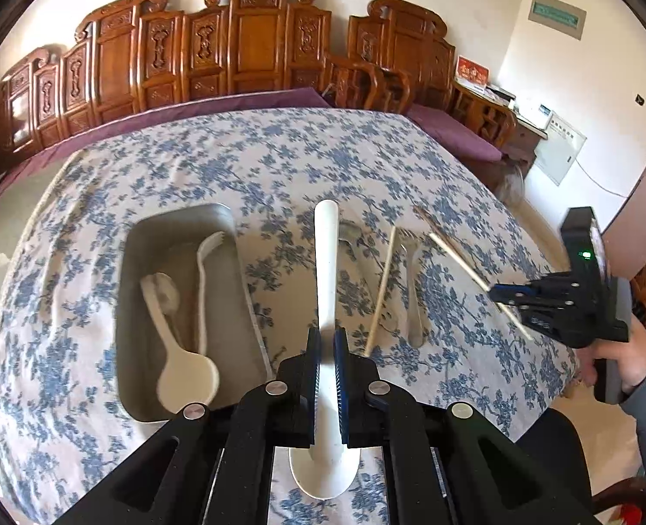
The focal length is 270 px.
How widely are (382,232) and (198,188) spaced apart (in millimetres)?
276

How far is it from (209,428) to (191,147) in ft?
1.723

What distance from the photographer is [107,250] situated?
0.271 metres

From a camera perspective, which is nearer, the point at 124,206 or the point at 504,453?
the point at 504,453

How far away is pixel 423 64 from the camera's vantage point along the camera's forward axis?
1147 millimetres

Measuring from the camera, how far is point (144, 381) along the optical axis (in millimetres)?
178

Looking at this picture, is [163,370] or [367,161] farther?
[367,161]

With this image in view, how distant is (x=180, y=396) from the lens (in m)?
0.168

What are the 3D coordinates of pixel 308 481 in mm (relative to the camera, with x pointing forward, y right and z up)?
(102, -8, -112)

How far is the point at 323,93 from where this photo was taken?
3.480ft

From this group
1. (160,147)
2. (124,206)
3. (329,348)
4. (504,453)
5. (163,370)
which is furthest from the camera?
(160,147)

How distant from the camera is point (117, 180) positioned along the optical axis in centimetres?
36.5

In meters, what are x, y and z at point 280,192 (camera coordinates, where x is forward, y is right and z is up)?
(0.379, -0.063, 0.103)

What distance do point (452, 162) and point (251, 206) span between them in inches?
19.16

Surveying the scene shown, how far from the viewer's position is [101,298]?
0.748ft

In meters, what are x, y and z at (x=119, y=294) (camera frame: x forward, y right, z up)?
(0.184, -0.180, -0.027)

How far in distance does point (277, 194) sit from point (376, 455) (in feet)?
1.131

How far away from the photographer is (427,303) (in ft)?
0.946

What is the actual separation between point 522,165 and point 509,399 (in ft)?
5.850

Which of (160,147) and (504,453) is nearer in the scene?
(504,453)

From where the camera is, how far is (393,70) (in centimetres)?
76.0

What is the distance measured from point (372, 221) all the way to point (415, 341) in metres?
0.178

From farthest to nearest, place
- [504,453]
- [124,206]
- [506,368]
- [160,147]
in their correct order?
[160,147] → [124,206] → [506,368] → [504,453]
